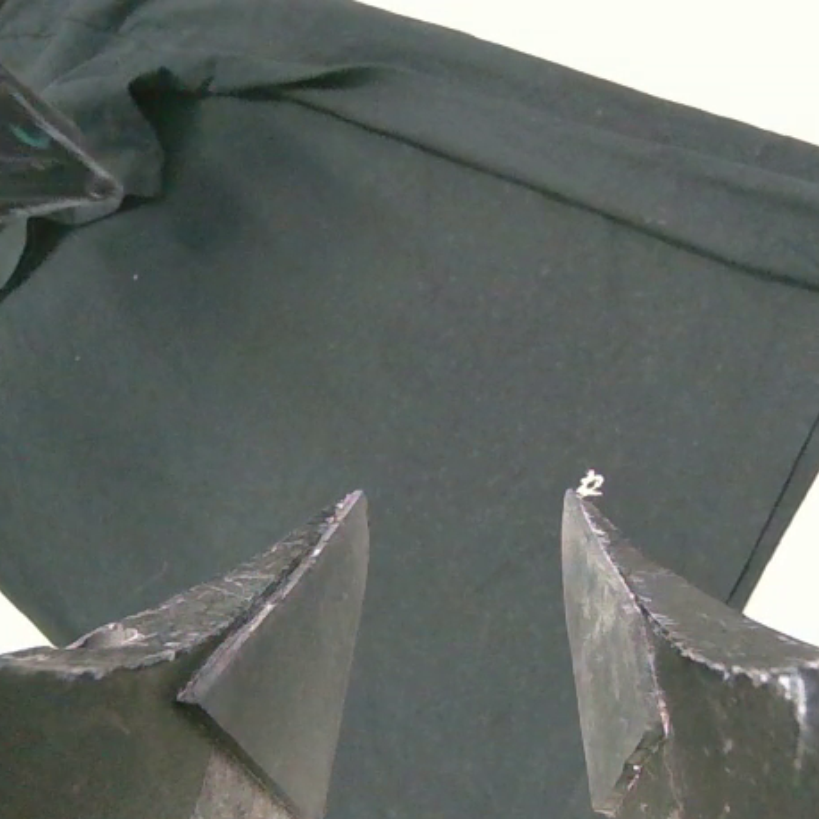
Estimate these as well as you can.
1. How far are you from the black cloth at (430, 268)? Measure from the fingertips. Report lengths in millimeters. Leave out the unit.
245
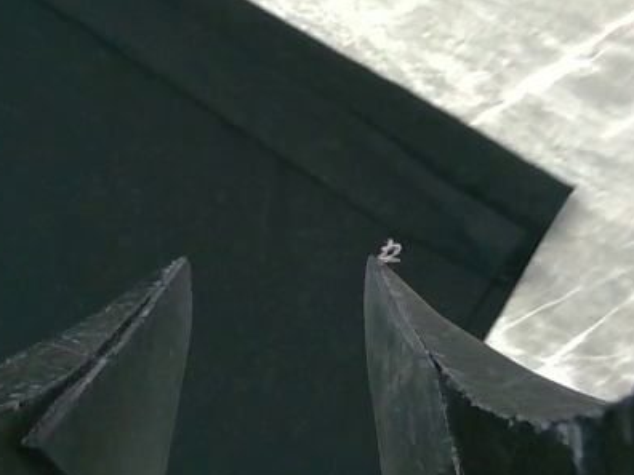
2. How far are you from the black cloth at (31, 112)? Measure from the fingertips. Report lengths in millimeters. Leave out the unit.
272
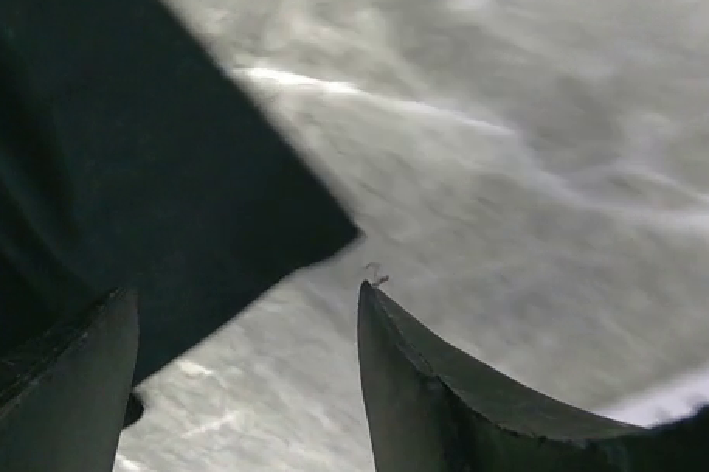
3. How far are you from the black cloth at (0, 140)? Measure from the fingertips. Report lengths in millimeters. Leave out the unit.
87
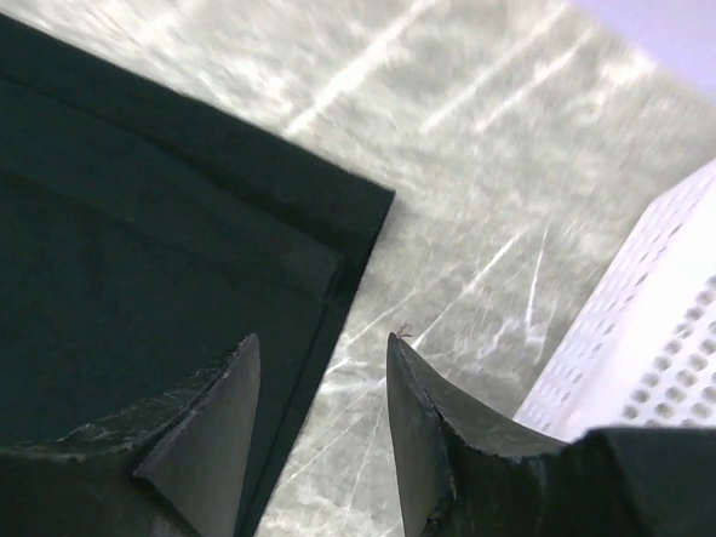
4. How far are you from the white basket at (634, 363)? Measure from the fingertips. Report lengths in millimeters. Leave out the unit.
175
